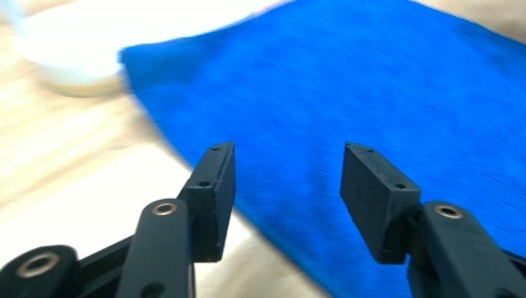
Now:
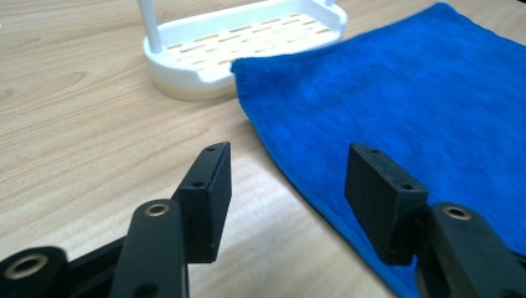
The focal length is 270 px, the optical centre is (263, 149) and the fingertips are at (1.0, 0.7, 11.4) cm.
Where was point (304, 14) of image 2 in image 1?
out of view
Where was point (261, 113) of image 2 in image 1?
[160, 101]
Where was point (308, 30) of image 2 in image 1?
[209, 12]
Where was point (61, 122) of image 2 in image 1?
out of view
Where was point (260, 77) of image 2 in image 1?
[155, 64]
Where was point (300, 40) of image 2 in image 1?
[200, 22]
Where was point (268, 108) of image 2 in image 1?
[168, 95]
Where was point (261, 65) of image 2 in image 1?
[155, 51]
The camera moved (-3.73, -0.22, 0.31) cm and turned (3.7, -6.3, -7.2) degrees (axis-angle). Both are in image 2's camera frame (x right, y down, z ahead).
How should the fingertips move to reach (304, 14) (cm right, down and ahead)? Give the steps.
Same point in image 1: out of view, so can't triangulate
Depth ≈ 24.8 cm
Right of the camera = (x - centre x) * depth / focal length = (304 - 263) * 24.8 / 270 = 3.8 cm
Down from the camera = (y - centre y) * depth / focal length = (14 - 149) * 24.8 / 270 = -12.4 cm
Offset = (right, down, depth) - fingertips = (3.8, -12.4, 24.8) - (1.0, 0.7, 11.4) = (2.8, -13.1, 13.4) cm
Is that point where the fingertips would close? no
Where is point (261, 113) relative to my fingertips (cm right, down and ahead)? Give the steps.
Same point in image 1: (160, 101)
Lens distortion: small
Without the rotation = (160, 101) rotated by (-3.7, 6.3, 7.2) degrees = (199, 110)
Parallax in x = 199 - 261 = -62 px
Pixels from centre = 199 - 263 = -64 px
Depth = (focal length * move right - pixels from centre * move ahead) / parallax = (270 * (-3.73) - (-64) * 0.31) / (-62) = (-1007.1 - (-19.84)) / (-62) = -987.26 / (-62) = 15.9 cm
Right of the camera = (x - centre x) * depth / focal length = (261 - 263) * 15.9 / 270 = -0.1 cm
Down from the camera = (y - centre y) * depth / focal length = (113 - 149) * 15.9 / 270 = -2.1 cm
Offset = (right, down, depth) - fingertips = (-0.1, -2.1, 15.9) - (1.0, 0.7, 11.4) = (-1.1, -2.8, 4.5) cm
Is that point where the fingertips would close? no
